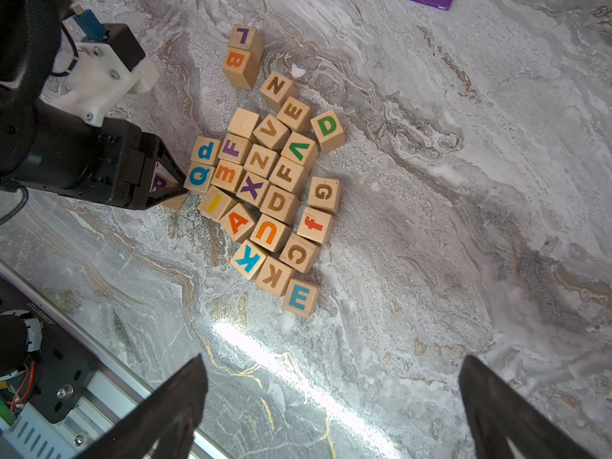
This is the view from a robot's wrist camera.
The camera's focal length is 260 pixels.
Q: Is the tool tip left of the letter blocks at pixel [271, 179]?
a: No
b: Yes
A: a: No
Q: Forward distance along the gripper's pointing direction, fingertips to the letter blocks at pixel [271, 179]?
a: 12.5 centimetres
b: 58.1 centimetres
c: 20.8 centimetres
d: 34.8 centimetres
A: c: 20.8 centimetres
Q: In the gripper's frame of reference, is the letter blocks at pixel [271, 179] up or down from the jaws' axis, and how much in cm?
A: 0.5 centimetres up.
